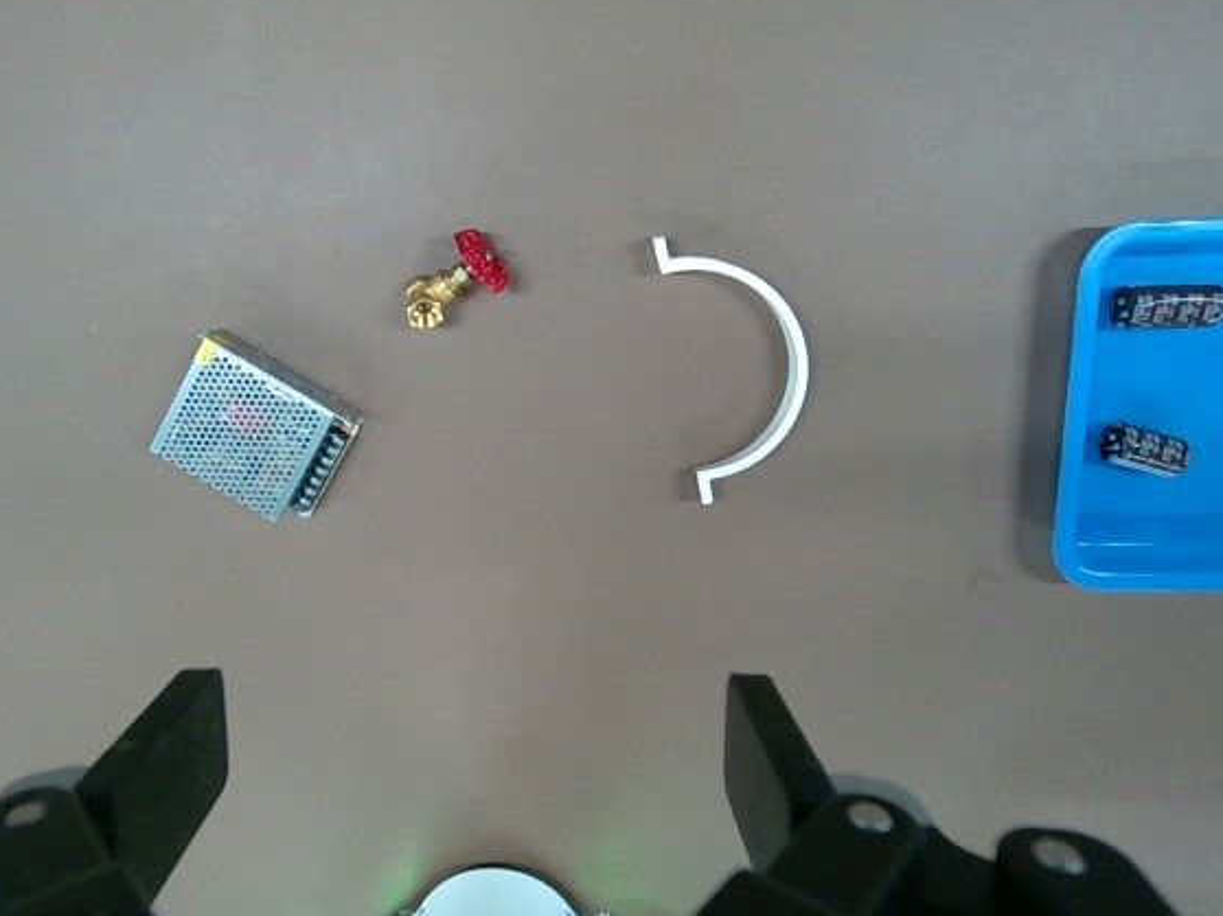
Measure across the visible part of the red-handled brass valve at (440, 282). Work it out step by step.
Physical size ≈ 7.1 cm
Edges: (408, 299), (495, 253)
Size in pixels = √((495 - 408)² + (299 - 253)²) = 98 px
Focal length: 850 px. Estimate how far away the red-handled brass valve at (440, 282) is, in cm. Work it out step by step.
Distance from the camera = focal length · physical size / size in pixels = 850 · 7.1 / 98 = 61.6 cm
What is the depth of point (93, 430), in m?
0.67
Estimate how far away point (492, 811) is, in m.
0.71
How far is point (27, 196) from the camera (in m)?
0.64
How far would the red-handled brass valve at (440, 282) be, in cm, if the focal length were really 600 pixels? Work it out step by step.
Distance from the camera = focal length · physical size / size in pixels = 600 · 7.1 / 98 = 43.5 cm
